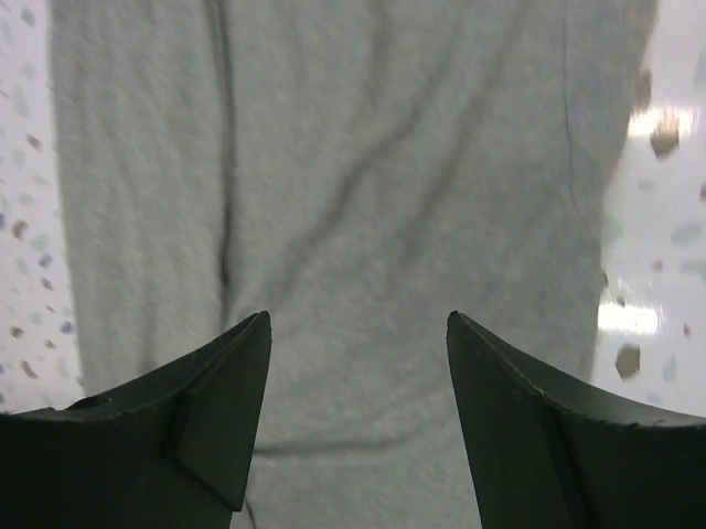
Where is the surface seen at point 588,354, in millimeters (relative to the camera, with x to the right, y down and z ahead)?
(127, 46, 241)

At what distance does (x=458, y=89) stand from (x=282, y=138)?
0.105 m

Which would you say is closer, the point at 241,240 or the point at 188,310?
the point at 241,240

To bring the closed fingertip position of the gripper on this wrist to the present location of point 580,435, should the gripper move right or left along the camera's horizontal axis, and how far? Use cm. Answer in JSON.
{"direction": "right", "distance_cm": 3.2}

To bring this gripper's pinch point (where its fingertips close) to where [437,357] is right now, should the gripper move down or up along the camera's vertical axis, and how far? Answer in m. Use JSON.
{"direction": "down", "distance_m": 0.035}

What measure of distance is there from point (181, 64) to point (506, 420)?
0.272m

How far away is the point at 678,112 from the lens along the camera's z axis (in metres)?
0.205

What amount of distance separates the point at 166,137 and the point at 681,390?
0.338 metres

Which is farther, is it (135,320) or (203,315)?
(135,320)

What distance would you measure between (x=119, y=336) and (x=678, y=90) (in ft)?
1.272

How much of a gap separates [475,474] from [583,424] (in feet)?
0.209

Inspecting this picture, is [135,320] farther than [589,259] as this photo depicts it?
Yes

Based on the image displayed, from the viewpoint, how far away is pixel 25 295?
36.5cm

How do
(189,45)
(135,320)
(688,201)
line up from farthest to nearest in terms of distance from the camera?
(135,320) → (189,45) → (688,201)

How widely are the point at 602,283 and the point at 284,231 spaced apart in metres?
0.185

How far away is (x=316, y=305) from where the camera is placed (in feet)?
0.919

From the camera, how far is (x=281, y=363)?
0.297 m

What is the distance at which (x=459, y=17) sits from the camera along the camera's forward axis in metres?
0.221

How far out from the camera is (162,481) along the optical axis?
7.0 centimetres

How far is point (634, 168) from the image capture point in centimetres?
21.5

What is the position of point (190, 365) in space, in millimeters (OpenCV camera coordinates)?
(-37, 20, 94)

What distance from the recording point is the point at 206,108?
0.265 m

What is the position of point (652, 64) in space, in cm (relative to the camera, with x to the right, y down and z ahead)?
(13.8, -9.8, 20.4)

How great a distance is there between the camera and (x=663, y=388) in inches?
9.24

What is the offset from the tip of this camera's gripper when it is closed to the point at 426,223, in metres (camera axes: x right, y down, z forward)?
(0.038, -0.046, 0.100)

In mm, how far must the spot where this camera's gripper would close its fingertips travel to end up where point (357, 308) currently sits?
123

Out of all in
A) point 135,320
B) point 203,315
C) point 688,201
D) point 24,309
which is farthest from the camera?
point 24,309
